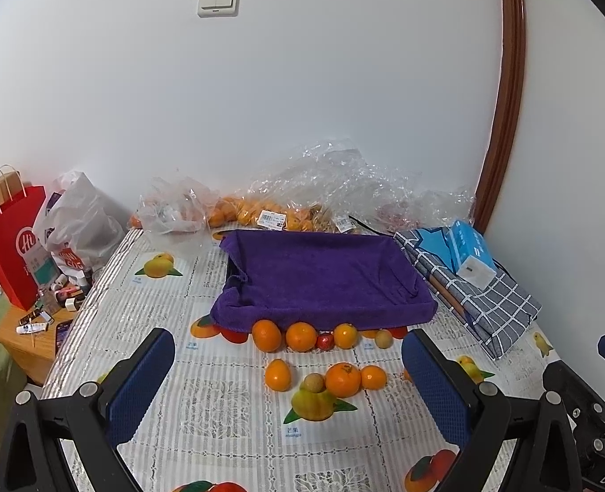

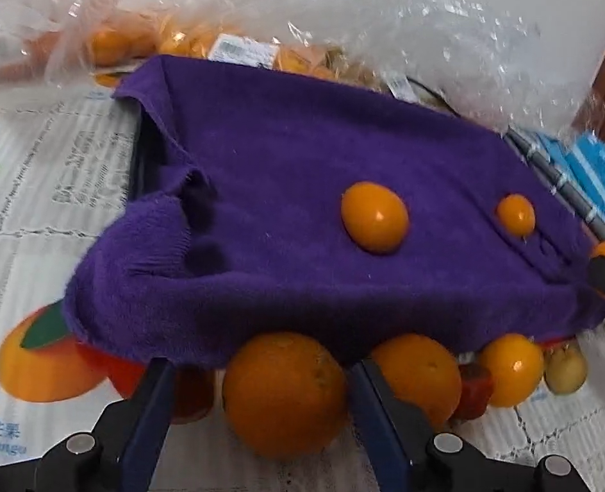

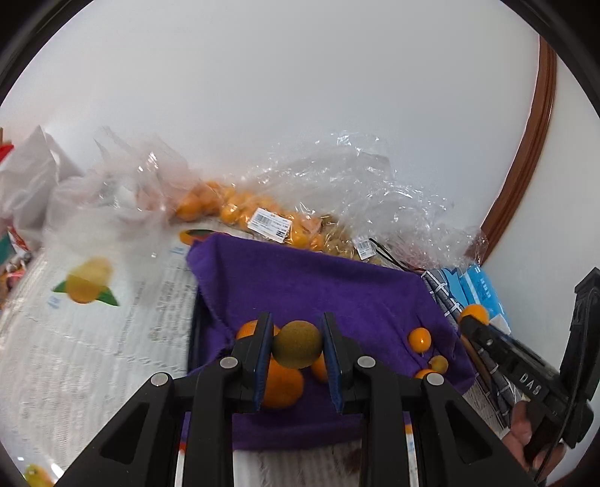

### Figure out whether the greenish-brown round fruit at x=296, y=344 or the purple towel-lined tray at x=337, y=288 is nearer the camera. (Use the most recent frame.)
greenish-brown round fruit

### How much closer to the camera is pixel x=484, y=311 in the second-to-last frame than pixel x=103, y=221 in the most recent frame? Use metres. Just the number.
0.073

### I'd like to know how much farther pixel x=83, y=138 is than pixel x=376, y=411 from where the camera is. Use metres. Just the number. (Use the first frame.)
0.229

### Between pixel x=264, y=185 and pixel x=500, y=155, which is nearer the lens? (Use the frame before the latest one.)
pixel x=264, y=185

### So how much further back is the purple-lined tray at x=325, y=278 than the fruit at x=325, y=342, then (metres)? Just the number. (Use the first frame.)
0.134

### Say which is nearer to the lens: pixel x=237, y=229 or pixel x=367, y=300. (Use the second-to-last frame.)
pixel x=367, y=300

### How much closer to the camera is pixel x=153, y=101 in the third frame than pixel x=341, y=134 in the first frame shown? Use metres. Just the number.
0.349

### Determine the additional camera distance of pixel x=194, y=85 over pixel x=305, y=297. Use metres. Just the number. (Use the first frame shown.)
0.074

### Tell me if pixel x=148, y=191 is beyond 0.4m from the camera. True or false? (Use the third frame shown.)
false

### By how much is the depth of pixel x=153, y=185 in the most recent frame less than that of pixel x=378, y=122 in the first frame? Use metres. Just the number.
0.437

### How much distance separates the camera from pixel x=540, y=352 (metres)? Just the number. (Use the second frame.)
0.155

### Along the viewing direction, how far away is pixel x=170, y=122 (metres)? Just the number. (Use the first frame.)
0.541

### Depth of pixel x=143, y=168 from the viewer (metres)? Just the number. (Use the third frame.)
0.165

